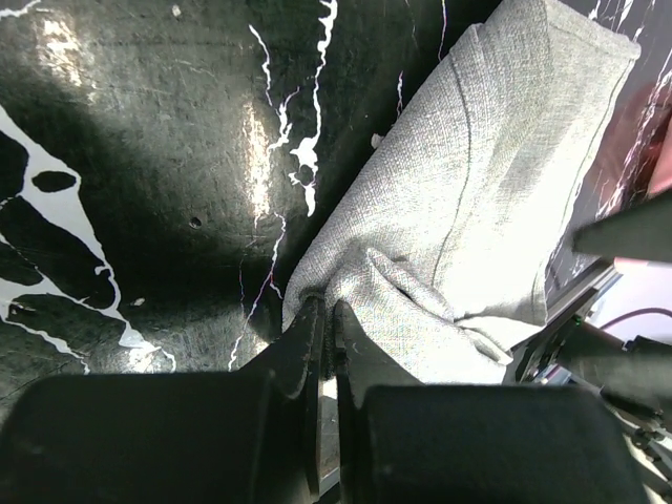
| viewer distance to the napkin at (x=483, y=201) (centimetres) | 21.5 |
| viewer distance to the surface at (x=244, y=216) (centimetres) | 12.0 |
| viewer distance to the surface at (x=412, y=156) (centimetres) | 15.1 |
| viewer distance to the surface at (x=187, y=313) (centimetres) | 12.1 |
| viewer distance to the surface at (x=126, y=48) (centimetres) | 8.2 |
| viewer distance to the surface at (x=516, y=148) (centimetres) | 21.4 |
